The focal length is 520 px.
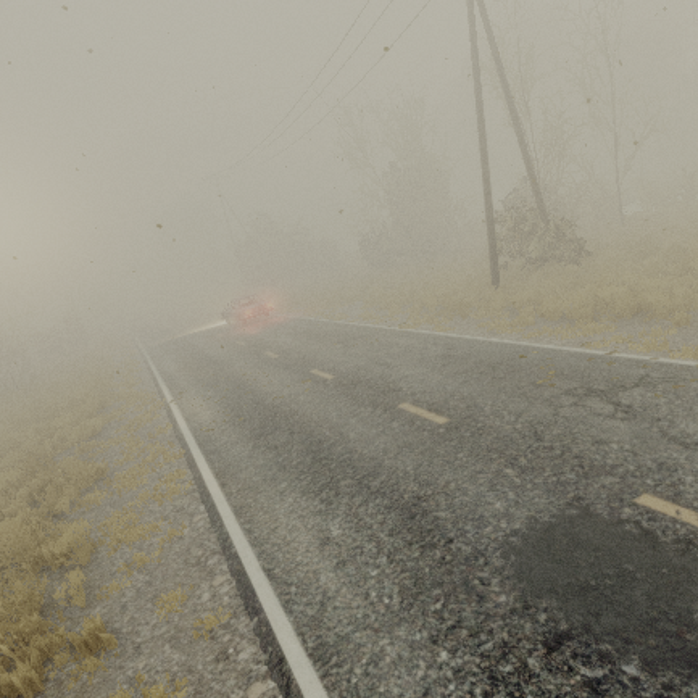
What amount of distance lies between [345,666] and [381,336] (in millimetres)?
12365

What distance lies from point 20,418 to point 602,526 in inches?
844

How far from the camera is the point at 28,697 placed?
5.33 meters

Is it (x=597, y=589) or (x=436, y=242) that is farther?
(x=436, y=242)

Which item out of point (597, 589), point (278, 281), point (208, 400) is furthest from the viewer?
point (278, 281)

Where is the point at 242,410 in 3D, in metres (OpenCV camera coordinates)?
(-2.59, 1.52, 12.63)

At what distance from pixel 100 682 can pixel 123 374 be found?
2184 centimetres

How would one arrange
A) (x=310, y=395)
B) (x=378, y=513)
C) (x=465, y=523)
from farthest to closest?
(x=310, y=395) > (x=378, y=513) > (x=465, y=523)

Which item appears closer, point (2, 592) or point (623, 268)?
point (2, 592)

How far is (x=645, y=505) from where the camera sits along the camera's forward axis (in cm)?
498

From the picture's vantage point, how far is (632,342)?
10018mm

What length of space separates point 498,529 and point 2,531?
27.0 feet

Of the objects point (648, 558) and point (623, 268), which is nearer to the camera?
point (648, 558)

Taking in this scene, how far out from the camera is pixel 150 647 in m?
5.59

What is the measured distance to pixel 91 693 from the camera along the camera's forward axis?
17.0ft

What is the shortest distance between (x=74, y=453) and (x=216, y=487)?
7.51m

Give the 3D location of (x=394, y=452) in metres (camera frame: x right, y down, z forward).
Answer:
(0.70, 1.59, 7.83)

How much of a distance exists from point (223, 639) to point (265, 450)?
4.43 metres

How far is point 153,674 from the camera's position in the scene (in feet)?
17.0

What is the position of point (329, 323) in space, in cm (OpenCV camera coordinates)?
(-79, -104, 2161)

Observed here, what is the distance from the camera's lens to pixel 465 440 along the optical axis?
7476 mm

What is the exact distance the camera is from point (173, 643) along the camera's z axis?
553cm
